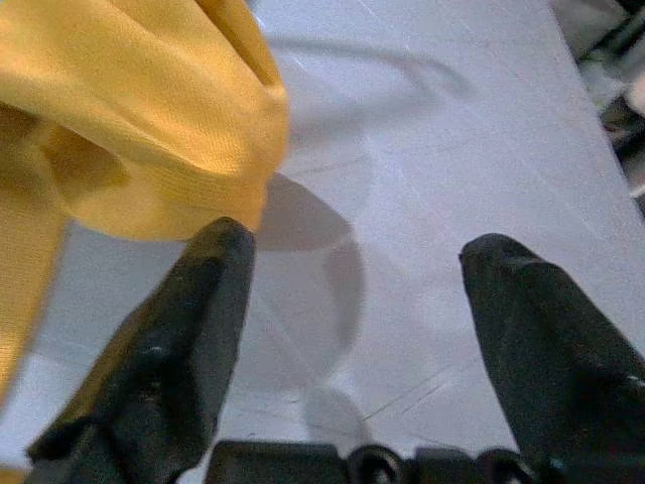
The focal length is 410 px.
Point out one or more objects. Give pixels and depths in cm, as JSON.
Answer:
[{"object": "yellow cloth", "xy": [141, 110], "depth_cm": 9.7}]

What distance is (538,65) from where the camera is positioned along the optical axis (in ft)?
1.362

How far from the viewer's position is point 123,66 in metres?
0.094

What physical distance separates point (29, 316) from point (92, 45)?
0.088 m

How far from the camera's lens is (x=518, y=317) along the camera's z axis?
75 mm

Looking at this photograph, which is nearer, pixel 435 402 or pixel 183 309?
pixel 183 309

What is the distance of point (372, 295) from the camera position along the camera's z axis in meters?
0.182

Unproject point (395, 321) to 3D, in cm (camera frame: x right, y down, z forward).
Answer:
(3.2, 3.6, 17.9)

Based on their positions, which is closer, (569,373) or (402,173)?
(569,373)

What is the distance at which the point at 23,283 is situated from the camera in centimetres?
13.2

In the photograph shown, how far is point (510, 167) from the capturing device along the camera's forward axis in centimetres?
28.6

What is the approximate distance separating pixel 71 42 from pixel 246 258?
0.062 m

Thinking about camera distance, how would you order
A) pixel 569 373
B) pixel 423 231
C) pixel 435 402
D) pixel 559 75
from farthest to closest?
pixel 559 75 → pixel 423 231 → pixel 435 402 → pixel 569 373

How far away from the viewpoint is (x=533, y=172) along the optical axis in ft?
0.971

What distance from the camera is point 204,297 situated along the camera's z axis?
0.068 metres

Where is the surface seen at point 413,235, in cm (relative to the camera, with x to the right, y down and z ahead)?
(4.7, -0.2, 21.2)

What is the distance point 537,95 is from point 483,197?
0.187m

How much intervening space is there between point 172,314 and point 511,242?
74 mm
